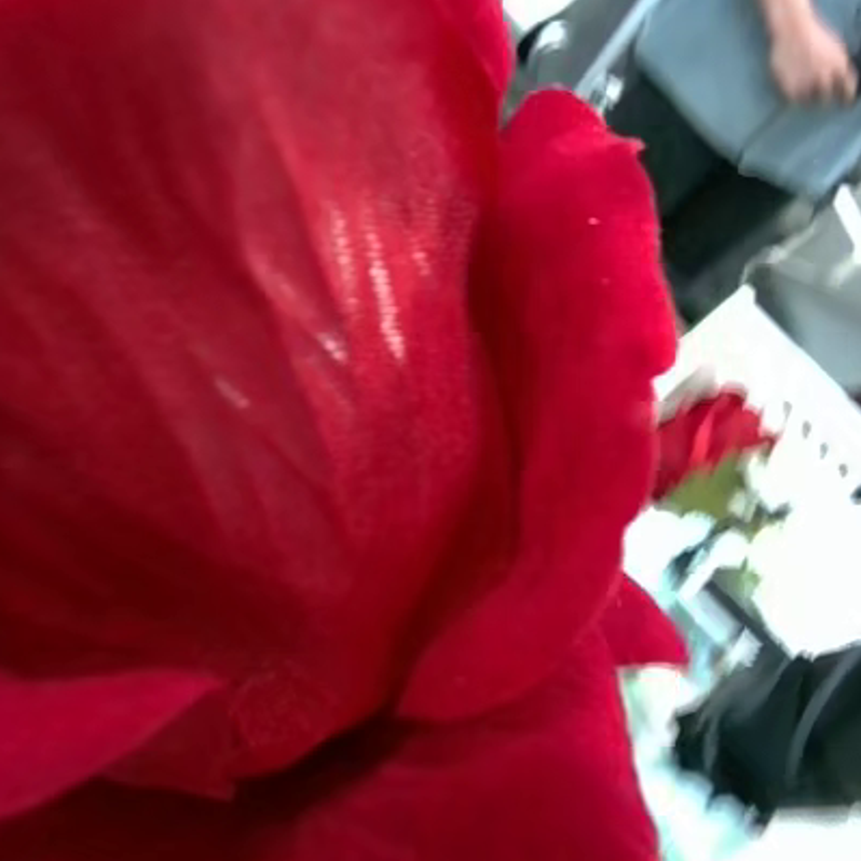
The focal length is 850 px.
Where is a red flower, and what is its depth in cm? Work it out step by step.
Location: (704, 434)
Endpoints: (686, 407), (714, 467)
Span in the image = √((714 - 686)² + (467 - 407)²) = 66 px
Actual span ≈ 5.3 cm
Distance from the camera = focal length × actual span / span in the image = 850 × 5.3 / 66 = 68.3 cm
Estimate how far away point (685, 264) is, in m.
1.30
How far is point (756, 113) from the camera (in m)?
1.13
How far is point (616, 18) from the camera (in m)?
1.90
